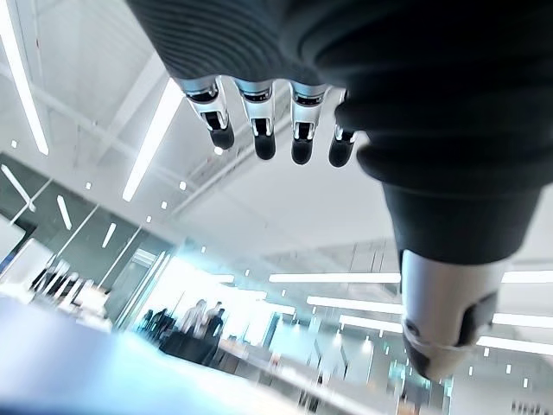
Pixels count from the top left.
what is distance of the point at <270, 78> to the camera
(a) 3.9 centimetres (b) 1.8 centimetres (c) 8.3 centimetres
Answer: (c) 8.3 centimetres
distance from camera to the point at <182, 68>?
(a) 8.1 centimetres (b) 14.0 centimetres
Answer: (a) 8.1 centimetres
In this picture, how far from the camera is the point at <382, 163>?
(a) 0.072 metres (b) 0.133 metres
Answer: (a) 0.072 metres
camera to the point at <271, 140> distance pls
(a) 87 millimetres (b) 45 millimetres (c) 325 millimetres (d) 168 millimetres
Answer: (d) 168 millimetres
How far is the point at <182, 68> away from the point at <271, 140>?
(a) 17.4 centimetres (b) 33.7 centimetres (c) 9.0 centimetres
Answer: (c) 9.0 centimetres
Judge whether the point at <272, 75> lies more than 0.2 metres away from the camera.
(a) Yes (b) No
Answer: (b) No
